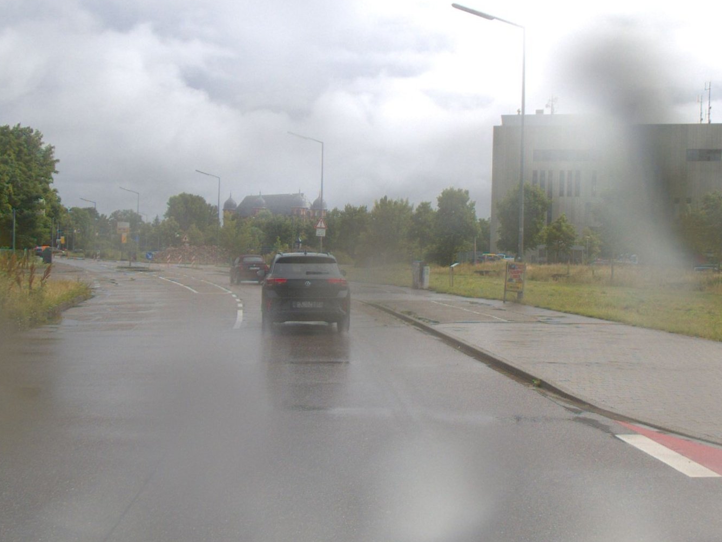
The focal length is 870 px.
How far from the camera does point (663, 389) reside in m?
9.84

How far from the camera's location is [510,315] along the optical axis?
68.7ft

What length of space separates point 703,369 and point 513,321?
792 centimetres

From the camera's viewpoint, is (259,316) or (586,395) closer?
(586,395)

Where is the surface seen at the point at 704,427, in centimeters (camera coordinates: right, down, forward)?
(314, 136, 795)

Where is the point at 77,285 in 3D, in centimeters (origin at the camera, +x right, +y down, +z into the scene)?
(-1001, 47, 3089)

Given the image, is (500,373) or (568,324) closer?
(500,373)

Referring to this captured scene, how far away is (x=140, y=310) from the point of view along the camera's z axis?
24.5 meters

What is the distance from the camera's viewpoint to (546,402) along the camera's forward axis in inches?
369

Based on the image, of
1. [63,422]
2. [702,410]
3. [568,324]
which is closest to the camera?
[63,422]

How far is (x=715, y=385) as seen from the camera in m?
9.94

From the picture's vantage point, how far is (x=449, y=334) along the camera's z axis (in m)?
16.3

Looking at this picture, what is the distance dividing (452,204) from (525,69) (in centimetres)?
4508

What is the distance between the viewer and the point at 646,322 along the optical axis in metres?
18.7

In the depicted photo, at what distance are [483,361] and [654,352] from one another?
102 inches

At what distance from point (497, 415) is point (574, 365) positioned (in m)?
3.61

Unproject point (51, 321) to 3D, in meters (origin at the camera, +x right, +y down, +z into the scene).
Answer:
(-7.46, 1.16, 21.12)

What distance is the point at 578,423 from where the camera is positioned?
812 cm

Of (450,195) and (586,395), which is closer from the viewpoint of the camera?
(586,395)

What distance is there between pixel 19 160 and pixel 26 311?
55619 mm

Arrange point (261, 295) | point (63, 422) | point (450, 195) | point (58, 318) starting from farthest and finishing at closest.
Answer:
point (450, 195), point (58, 318), point (261, 295), point (63, 422)

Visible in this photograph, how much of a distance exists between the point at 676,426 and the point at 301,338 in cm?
936

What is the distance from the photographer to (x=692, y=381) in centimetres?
1031
